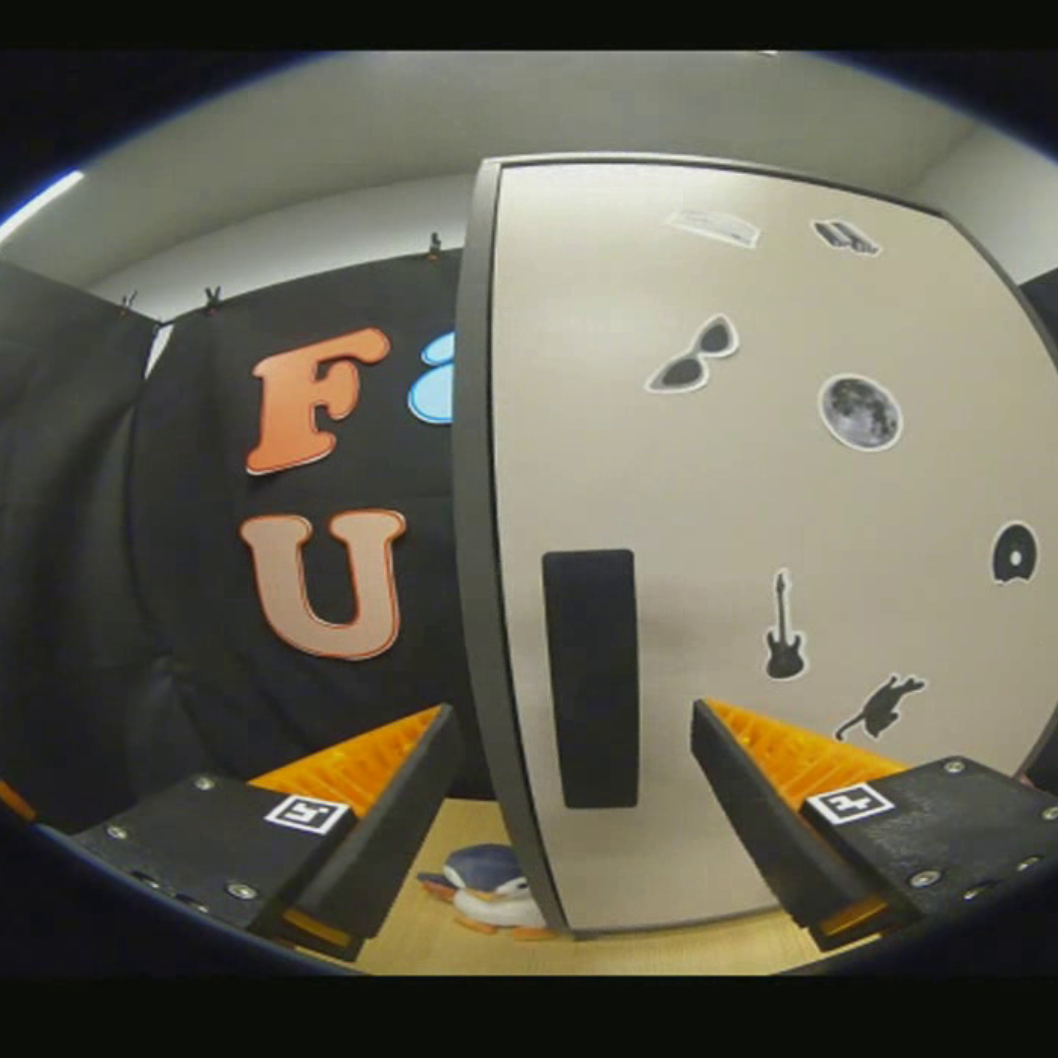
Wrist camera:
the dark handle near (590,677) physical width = 1.5 inches
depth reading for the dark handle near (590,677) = 7.8 inches
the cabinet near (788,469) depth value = 8.1 inches
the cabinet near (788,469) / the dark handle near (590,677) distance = 5.5 inches
